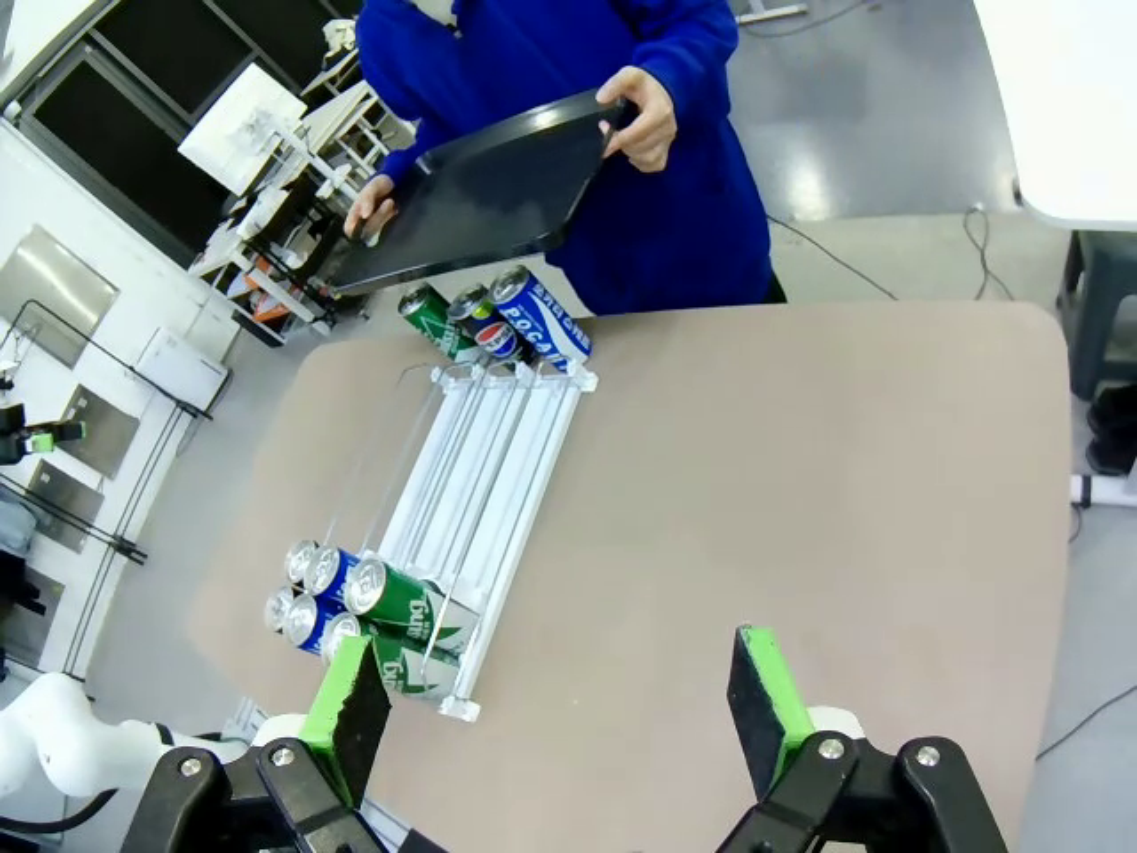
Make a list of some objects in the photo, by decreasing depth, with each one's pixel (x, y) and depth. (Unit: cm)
1. white table: [331, 79], 346.4 cm
2. white table: [347, 111], 263.4 cm
3. white table: [228, 246], 262.6 cm
4. dark gray stool: [1100, 271], 87.3 cm
5. green soda can: [423, 308], 74.3 cm
6. white can rack: [457, 512], 71.4 cm
7. blue soda can: [473, 311], 70.0 cm
8. blue soda can: [533, 311], 66.1 cm
9. blue soda can: [327, 573], 56.5 cm
10. blue soda can: [308, 617], 54.9 cm
11. green soda can: [405, 669], 53.5 cm
12. green soda can: [404, 606], 53.4 cm
13. green soda can: [345, 624], 51.4 cm

